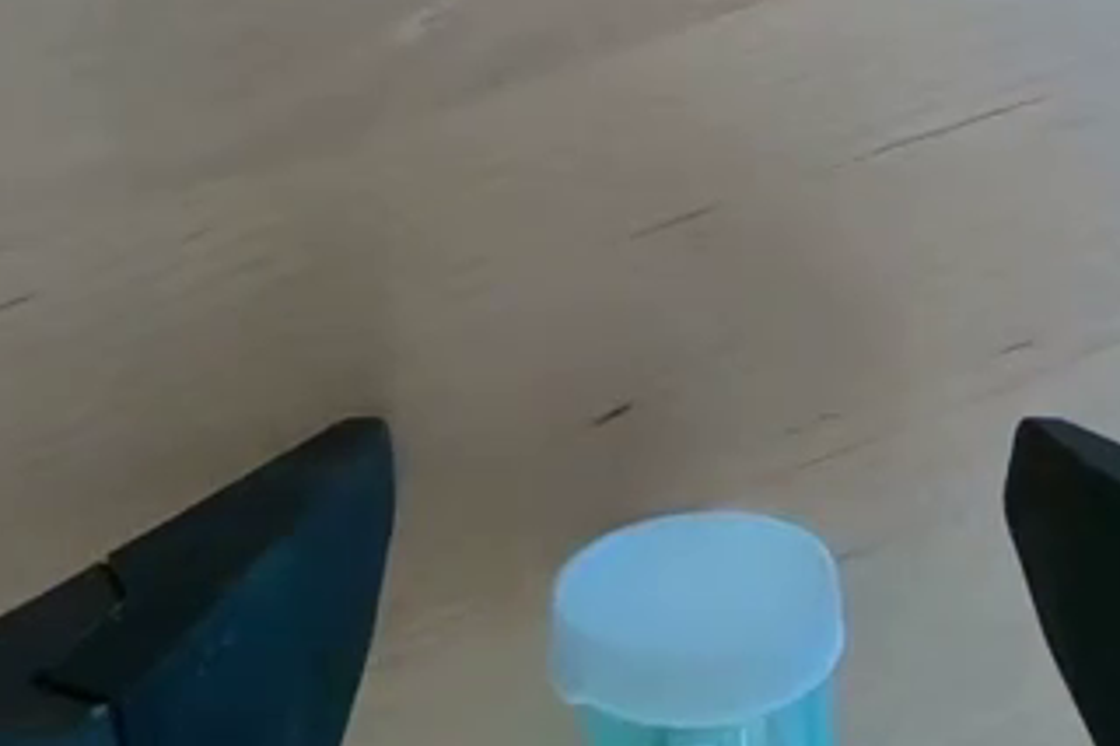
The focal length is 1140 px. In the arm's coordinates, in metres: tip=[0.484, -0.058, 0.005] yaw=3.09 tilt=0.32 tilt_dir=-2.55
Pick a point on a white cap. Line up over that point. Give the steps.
White cap: pixel (694, 600)
Going straight down, the gripper lands at: (676, 466)
Error right in the image ~ 0.000 m
Error up in the image ~ -0.010 m
Image right, in the arm's axes = (cos(yaw), sin(yaw)) = (cos(3.09), sin(3.09)) = (-0.999, 0.052)
Image up, in the arm's axes = (-sin(yaw), cos(yaw)) = (-0.052, -0.999)
Move = error right * image right + error up * image up = 0.000 * (-0.999, 0.052) + (-0.010) * (-0.052, -0.999) = (0.001, 0.010) m
Target = tip + move = (0.484, -0.058) + (0.001, 0.010) = (0.485, -0.048) m
Distance to move = sqrt(0.001**2 + 0.010**2) = 0.010 m
Lined up before the move (within 0.02 m)? 0.010 < 0.02, so yes
